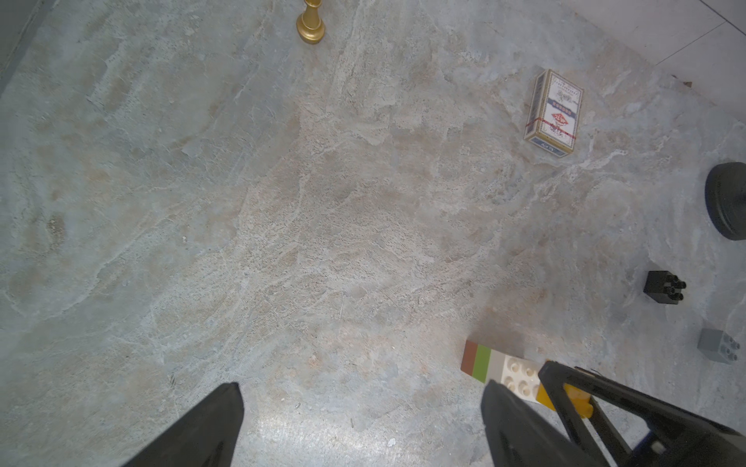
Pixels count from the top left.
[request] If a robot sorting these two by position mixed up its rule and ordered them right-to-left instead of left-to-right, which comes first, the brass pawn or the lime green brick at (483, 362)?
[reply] the lime green brick
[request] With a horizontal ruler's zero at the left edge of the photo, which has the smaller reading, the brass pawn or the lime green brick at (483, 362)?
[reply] the brass pawn
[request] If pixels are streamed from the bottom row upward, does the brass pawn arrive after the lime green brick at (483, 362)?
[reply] yes
